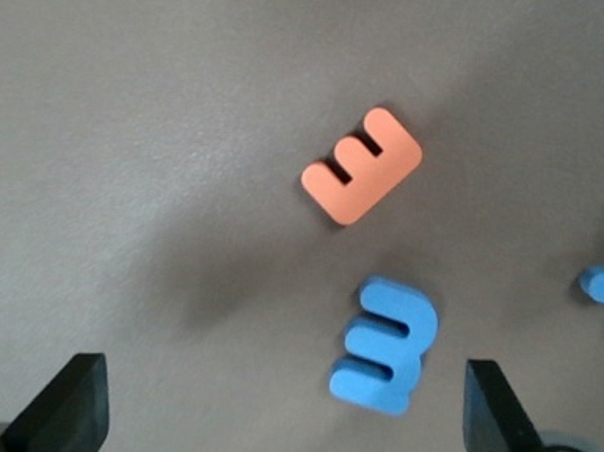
The distance from the fingertips to the orange letter is 0.063 m.
